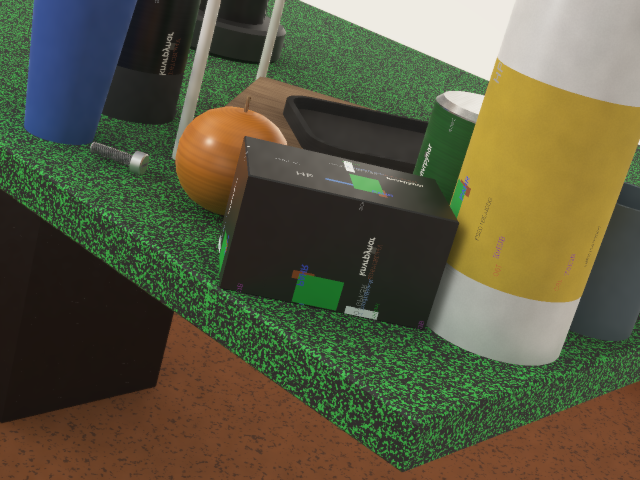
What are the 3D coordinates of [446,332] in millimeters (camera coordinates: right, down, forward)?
(71, 52, 667)

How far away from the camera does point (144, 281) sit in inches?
27.22

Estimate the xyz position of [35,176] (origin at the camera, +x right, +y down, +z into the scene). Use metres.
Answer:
(-0.181, -0.040, 0.753)

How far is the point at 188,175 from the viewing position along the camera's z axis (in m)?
0.735

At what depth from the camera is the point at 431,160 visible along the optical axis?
0.738 meters

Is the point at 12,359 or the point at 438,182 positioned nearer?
the point at 438,182

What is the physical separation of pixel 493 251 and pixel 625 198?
0.162 meters

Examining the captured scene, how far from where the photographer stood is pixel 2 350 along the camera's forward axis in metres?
2.166

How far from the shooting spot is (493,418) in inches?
24.57

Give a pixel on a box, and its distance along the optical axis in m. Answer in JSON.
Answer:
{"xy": [334, 234], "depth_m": 0.644}

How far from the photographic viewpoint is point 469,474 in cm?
248.2

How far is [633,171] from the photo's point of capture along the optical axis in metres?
1.196

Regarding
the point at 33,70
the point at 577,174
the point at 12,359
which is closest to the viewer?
the point at 577,174

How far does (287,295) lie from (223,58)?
57.0cm

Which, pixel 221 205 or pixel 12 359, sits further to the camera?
pixel 12 359

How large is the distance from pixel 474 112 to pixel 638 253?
13.0 cm

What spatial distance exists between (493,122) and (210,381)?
6.521ft

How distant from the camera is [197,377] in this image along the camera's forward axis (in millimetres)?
2563
